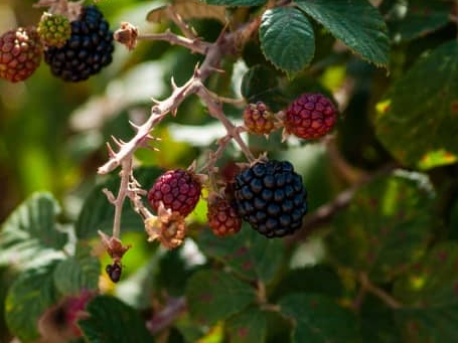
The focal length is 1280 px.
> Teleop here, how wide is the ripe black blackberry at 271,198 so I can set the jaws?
Roughly 1.7 centimeters.
